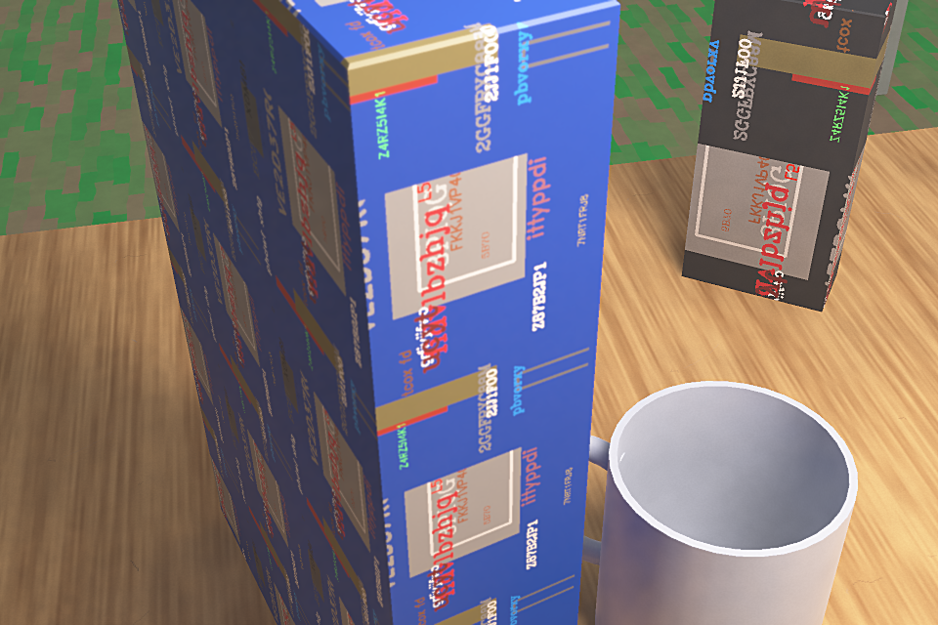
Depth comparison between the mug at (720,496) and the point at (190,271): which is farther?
the mug at (720,496)
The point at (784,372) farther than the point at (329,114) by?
39.8 cm
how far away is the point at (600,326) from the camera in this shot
66.4 cm
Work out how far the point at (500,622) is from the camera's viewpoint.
33.8 cm
